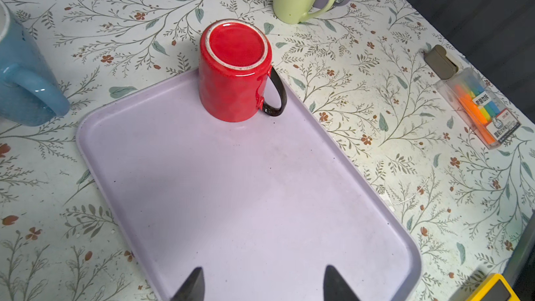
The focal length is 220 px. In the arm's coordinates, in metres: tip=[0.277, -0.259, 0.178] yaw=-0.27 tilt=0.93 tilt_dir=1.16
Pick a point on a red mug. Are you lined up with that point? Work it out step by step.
Red mug: at (235, 48)
Going straight down, the gripper lands at: (233, 273)
Offset right in the image ≈ -0.016 m
Offset up in the image ≈ 0.210 m
Image right, in the arm's axes = (cos(yaw), sin(yaw)) = (cos(-0.27), sin(-0.27)) = (0.964, -0.267)
Image up, in the arm's axes = (-sin(yaw), cos(yaw)) = (0.267, 0.964)
Move = offset right * image right + offset up * image up = -0.016 * (0.964, -0.267) + 0.210 * (0.267, 0.964) = (0.041, 0.207) m
New position = tip + move = (0.277, -0.259) + (0.041, 0.207) = (0.318, -0.052) m
Length of the move = sqrt(0.041^2 + 0.207^2) = 0.211 m
Lined up (within 0.02 m)? 0.211 >= 0.02, so no
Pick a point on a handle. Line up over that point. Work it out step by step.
Handle: at (17, 74)
Going straight down, the gripper lands at: (233, 273)
Offset right in the image ≈ -0.192 m
Offset up in the image ≈ 0.140 m
Image right, in the arm's axes = (cos(yaw), sin(yaw)) = (cos(-0.27), sin(-0.27)) = (0.964, -0.267)
Image up, in the arm's axes = (-sin(yaw), cos(yaw)) = (0.267, 0.964)
Move = offset right * image right + offset up * image up = -0.192 * (0.964, -0.267) + 0.140 * (0.267, 0.964) = (-0.148, 0.186) m
New position = tip + move = (0.277, -0.259) + (-0.148, 0.186) = (0.129, -0.073) m
Length of the move = sqrt((-0.148)^2 + 0.186^2) = 0.238 m
Lined up before moving (within 0.02 m)? 0.238 >= 0.02, so no
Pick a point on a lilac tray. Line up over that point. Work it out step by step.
Lilac tray: at (249, 199)
Going straight down, the gripper lands at: (233, 273)
Offset right in the image ≈ 0.015 m
Offset up in the image ≈ 0.075 m
Image right, in the arm's axes = (cos(yaw), sin(yaw)) = (cos(-0.27), sin(-0.27)) = (0.964, -0.267)
Image up, in the arm's axes = (-sin(yaw), cos(yaw)) = (0.267, 0.964)
Move = offset right * image right + offset up * image up = 0.015 * (0.964, -0.267) + 0.075 * (0.267, 0.964) = (0.034, 0.068) m
New position = tip + move = (0.277, -0.259) + (0.034, 0.068) = (0.311, -0.191) m
Length of the move = sqrt(0.034^2 + 0.068^2) = 0.076 m
Lined up before moving (within 0.02 m)? 0.076 >= 0.02, so no
